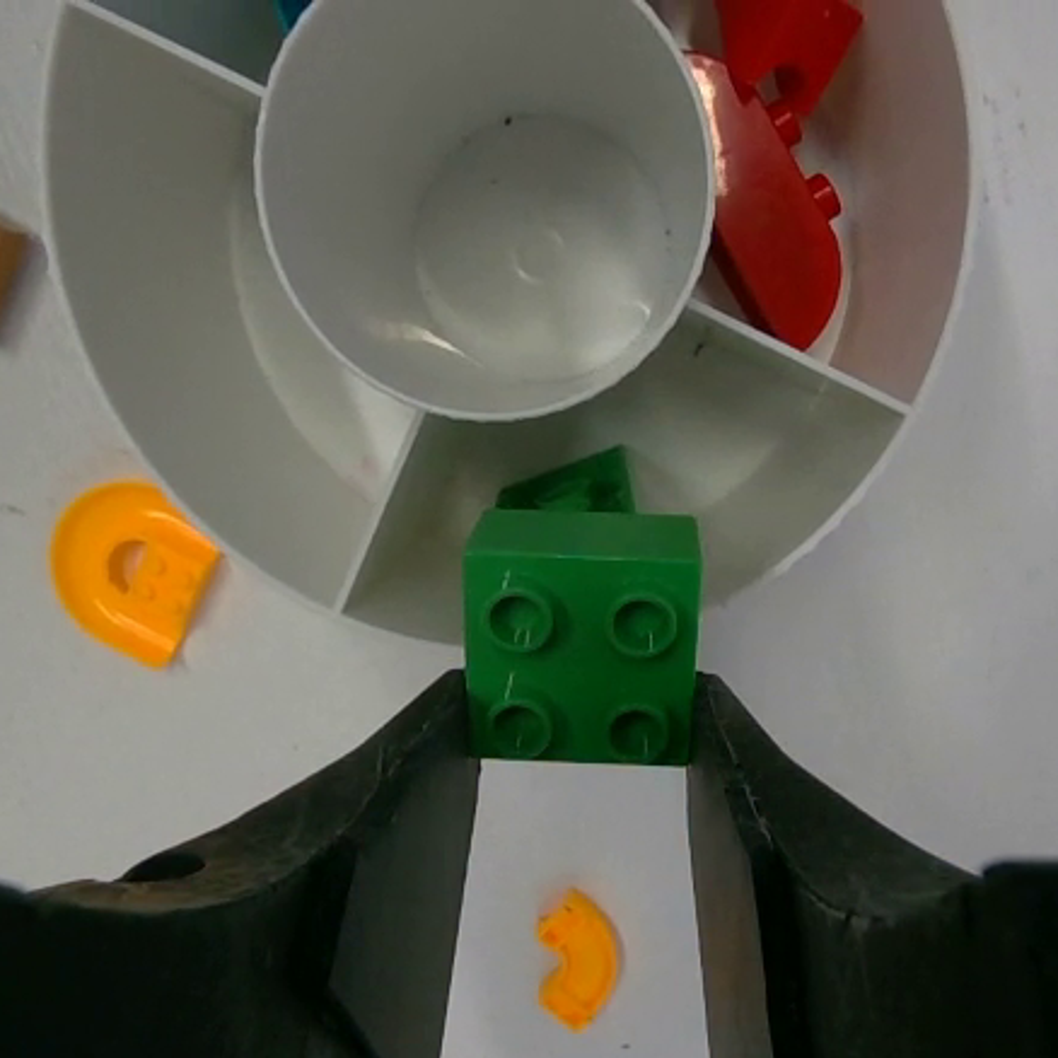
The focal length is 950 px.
Q1. Can you measure the green lego at (583, 597) to the round white plastic dish at (486, 170)? Measure in centimeters.
A1. 12.7 cm

Q2. Does a 7 cm opening suffice to grasp the green lego at (583, 597) across its width?
A2. yes

Q3. Camera-to-round white plastic dish at (486, 170) range? Measure in centimeters.
A3. 21.1 cm

